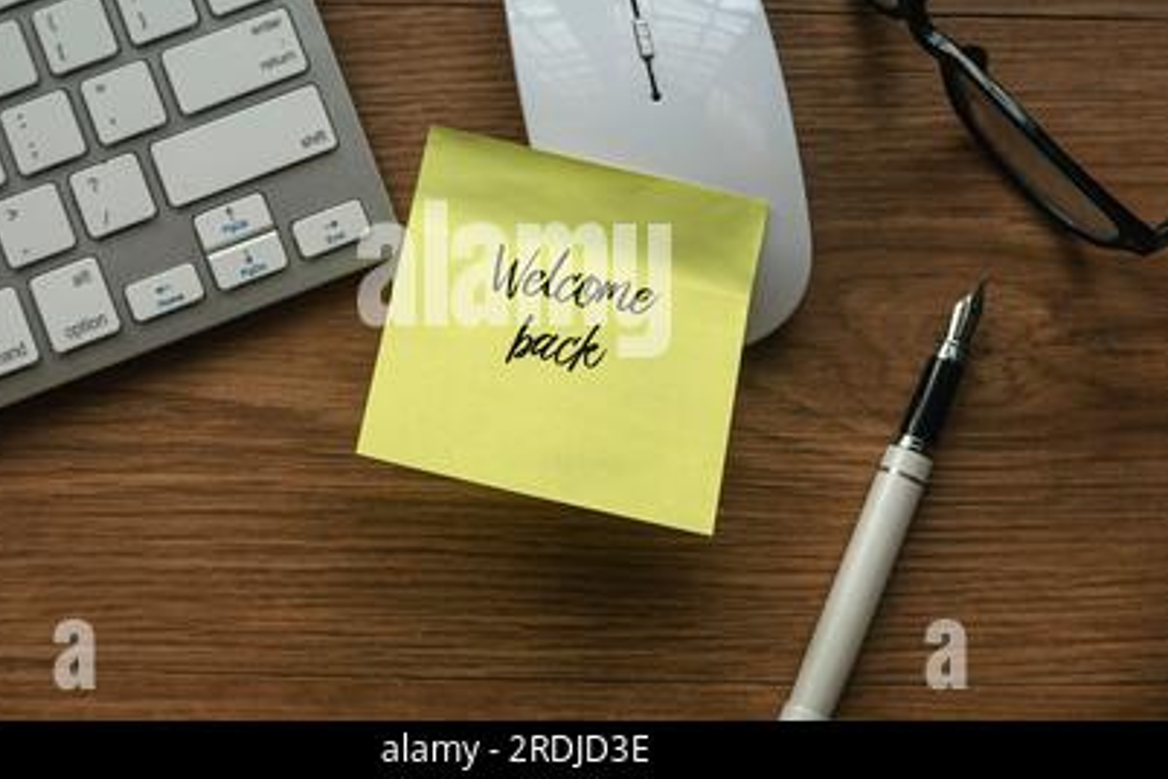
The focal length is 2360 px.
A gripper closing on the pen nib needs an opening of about 0.6 cm.
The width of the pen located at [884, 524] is 1.0 cm.
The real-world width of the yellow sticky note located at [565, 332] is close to 7.7 cm.
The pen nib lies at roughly 53.4 cm from the camera.
